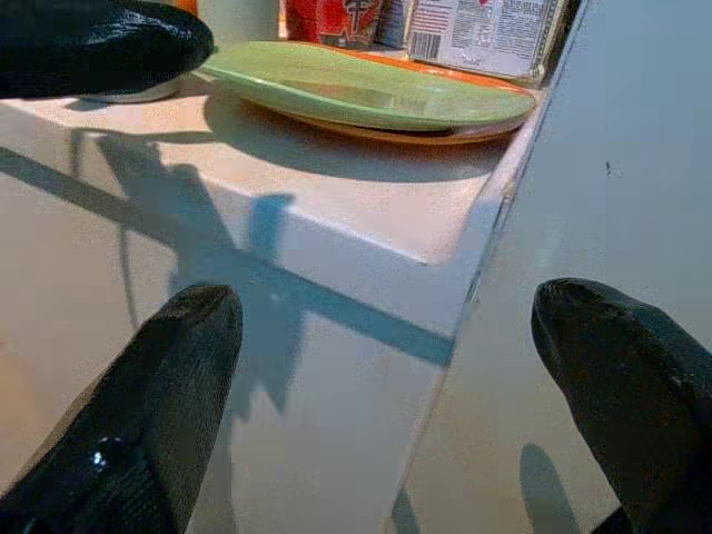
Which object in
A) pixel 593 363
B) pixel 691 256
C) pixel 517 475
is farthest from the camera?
pixel 517 475

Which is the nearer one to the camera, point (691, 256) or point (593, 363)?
point (593, 363)

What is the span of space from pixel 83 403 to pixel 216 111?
252mm

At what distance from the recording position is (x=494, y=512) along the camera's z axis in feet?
0.772

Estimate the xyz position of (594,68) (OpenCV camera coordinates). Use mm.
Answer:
(65, -52, 120)

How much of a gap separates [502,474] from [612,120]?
0.557 feet

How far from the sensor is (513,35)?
1.340ft

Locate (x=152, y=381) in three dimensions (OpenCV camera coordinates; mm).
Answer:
(-29, 17, 64)

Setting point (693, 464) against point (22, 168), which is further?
point (22, 168)

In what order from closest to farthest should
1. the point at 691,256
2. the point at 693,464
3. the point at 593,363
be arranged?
the point at 693,464 → the point at 593,363 → the point at 691,256

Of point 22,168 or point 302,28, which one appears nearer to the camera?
point 22,168

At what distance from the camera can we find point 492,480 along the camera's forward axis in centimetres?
22.3

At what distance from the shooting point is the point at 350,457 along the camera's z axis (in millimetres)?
286

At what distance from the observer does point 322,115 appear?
21.7 cm

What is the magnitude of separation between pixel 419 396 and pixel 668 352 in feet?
0.534

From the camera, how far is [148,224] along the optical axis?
270mm

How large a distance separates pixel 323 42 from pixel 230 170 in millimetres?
323

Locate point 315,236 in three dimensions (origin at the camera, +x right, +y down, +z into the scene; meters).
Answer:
(-0.016, -0.011, 0.191)

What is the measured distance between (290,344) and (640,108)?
19.7 centimetres

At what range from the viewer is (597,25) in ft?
0.378

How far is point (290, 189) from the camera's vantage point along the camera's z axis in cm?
21.0

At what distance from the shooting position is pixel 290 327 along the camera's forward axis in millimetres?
247
